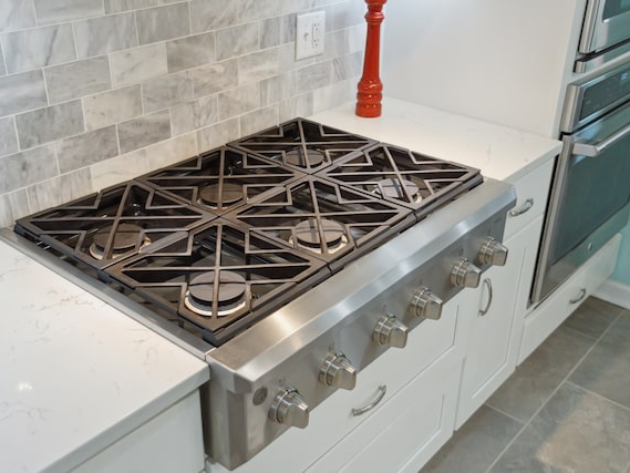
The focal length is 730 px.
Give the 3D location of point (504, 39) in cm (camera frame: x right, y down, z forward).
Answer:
(49, -51, 188)

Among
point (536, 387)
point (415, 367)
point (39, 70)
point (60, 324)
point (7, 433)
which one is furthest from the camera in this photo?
point (536, 387)

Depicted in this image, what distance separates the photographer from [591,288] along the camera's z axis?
258 cm

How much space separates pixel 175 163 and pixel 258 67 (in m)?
0.33

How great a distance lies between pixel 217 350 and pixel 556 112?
121cm

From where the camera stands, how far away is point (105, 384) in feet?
3.21

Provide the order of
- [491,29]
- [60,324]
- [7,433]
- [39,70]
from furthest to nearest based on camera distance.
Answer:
[491,29] → [39,70] → [60,324] → [7,433]

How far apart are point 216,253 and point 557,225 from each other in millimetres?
1139

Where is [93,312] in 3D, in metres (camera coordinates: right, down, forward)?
(-0.34, 0.12, 1.13)

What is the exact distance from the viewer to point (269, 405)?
1.07 meters

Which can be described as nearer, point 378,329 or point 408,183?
point 378,329

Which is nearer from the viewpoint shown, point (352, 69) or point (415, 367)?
point (415, 367)

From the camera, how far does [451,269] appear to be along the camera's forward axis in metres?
1.44

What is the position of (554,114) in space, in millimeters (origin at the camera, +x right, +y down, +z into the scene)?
(608, -310, 1854)

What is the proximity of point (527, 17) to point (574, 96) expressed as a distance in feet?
0.76

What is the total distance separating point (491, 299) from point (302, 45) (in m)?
0.80

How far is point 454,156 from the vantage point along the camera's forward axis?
174 centimetres

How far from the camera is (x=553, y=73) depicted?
71.7 inches

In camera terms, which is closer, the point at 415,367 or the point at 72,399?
the point at 72,399

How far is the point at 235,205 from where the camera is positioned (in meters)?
1.43

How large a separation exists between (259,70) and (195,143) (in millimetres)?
257

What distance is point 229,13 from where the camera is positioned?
1648 mm

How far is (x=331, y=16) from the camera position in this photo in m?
1.93
